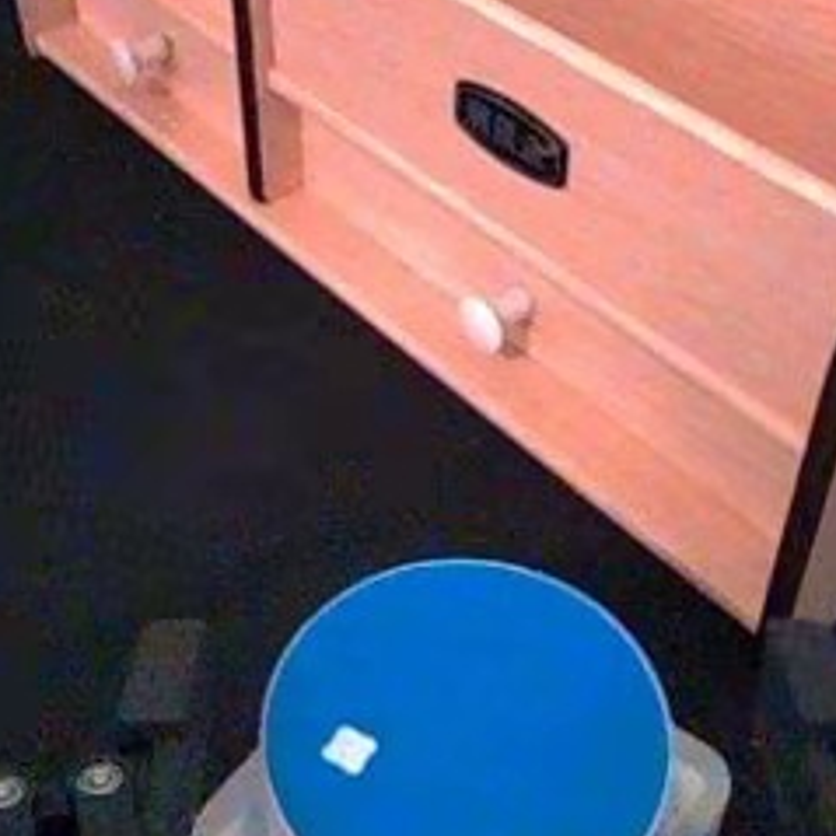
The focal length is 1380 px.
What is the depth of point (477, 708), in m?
0.174
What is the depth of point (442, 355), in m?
0.302
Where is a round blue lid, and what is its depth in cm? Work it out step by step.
Position in the image: (466, 732)
Opposite edges: (267, 745), (669, 745)
Apparent span = 669 - 267 = 402 px
Real span ~ 5.0 cm
Distance = focal length * real span / apparent span = 1380 * 5.0 / 402 = 17.2 cm
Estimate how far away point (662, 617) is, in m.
0.258
